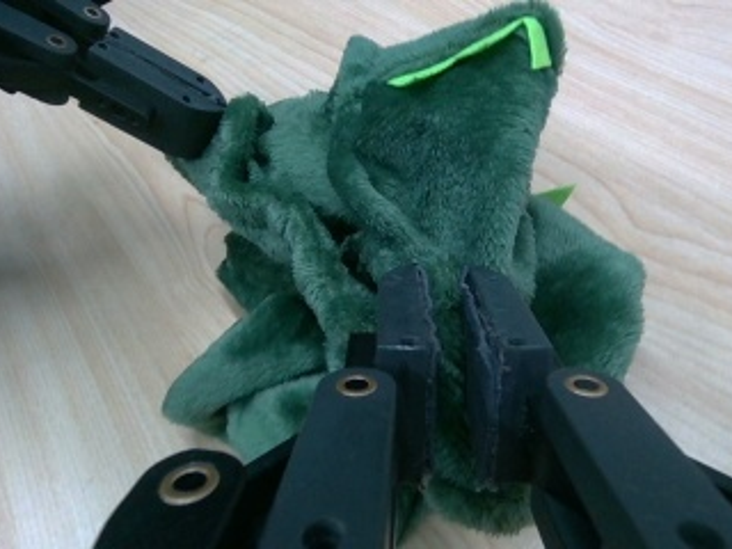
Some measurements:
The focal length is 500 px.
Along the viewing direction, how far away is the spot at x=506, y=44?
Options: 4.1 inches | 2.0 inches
4.1 inches
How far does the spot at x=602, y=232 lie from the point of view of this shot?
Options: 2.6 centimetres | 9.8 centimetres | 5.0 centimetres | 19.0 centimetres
19.0 centimetres
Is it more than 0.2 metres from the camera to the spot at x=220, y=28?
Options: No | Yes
Yes
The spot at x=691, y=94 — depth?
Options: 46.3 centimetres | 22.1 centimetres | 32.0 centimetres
22.1 centimetres
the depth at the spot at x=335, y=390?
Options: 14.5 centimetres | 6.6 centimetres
6.6 centimetres
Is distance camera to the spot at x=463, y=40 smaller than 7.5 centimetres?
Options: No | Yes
No
